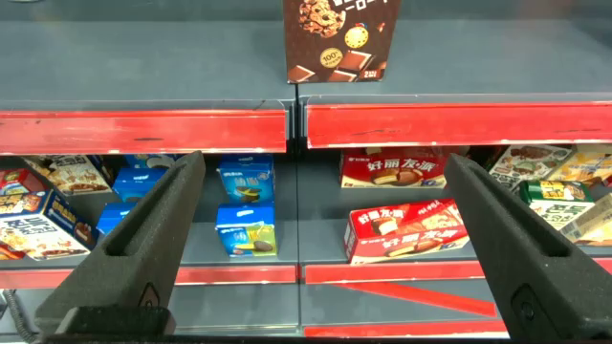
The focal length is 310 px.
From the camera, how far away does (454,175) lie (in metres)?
0.119

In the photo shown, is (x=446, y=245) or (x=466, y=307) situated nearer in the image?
(x=446, y=245)

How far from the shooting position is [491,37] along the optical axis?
1.140 ft

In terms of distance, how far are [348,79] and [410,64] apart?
0.230 feet

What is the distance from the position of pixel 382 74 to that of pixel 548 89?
156 mm

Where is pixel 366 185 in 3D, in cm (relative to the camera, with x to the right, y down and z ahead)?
(14.0, 3.0, 70.6)

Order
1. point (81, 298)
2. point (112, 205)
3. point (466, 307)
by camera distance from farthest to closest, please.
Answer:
point (466, 307)
point (112, 205)
point (81, 298)

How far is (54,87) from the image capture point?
0.289 m

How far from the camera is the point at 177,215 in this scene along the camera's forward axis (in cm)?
9.7

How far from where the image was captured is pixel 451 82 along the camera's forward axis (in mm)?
300

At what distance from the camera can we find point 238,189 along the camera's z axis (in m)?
0.623

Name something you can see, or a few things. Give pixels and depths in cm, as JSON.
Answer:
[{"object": "brown cookie box", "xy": [341, 39], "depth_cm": 27.4}]

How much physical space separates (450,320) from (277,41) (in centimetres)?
87.4

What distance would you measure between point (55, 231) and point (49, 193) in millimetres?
70

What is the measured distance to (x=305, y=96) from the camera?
29.4 cm

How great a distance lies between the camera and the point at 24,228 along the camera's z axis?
51.5cm

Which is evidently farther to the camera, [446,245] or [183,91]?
[446,245]

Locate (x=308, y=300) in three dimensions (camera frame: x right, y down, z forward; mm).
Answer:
(11, 360, 877)
